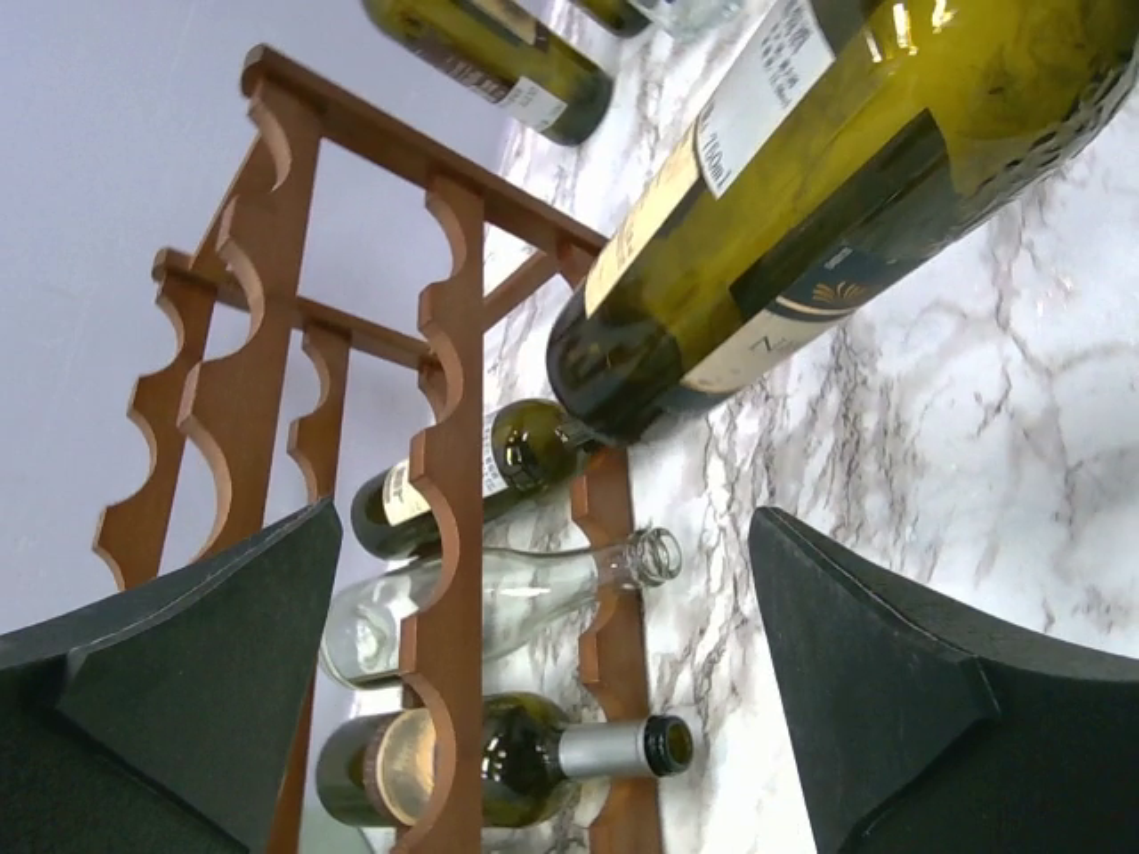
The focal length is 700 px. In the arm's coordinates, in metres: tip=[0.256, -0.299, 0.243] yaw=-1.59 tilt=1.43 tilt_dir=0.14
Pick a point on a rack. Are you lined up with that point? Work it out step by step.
Rack: at (449, 410)
Where the gripper would land if it went straight down: (969, 651)
Gap right in the picture ≈ -0.186 m
Gap up in the picture ≈ 0.138 m
Picture right, in the arm's axes = (cos(yaw), sin(yaw)) = (cos(-1.59), sin(-1.59)) = (-0.019, -1.000)
Picture up, in the arm's axes = (-sin(yaw), cos(yaw)) = (1.000, -0.019)
Move = gap right · picture right + gap up · picture up = -0.186 · (-0.019, -1.000) + 0.138 · (1.000, -0.019) = (0.142, 0.183) m
New position = tip + move = (0.256, -0.299) + (0.142, 0.183) = (0.398, -0.116) m
Distance to move = √(0.142² + 0.183²) = 0.232 m
Lined up (within 0.02 m)? 0.232 ≥ 0.02, so no
